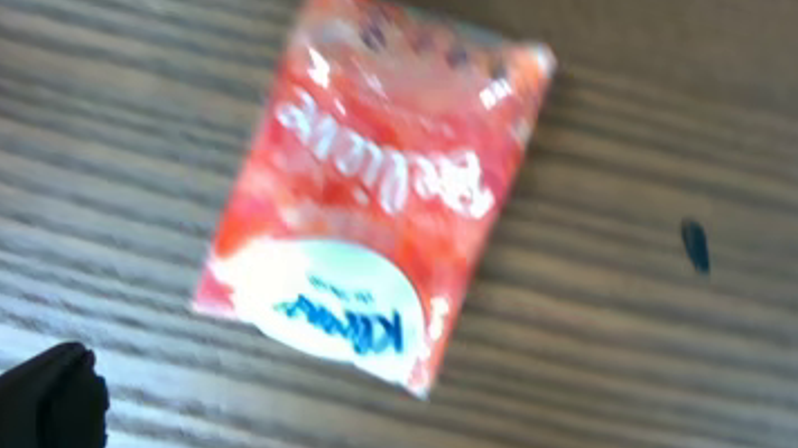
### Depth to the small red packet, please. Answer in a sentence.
The estimated depth of the small red packet from the camera is 13.6 cm.

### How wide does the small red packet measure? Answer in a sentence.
To fit around the small red packet, the fingers should spread 4.8 cm.

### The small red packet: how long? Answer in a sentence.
Physically, the small red packet is about 6.9 cm in length.

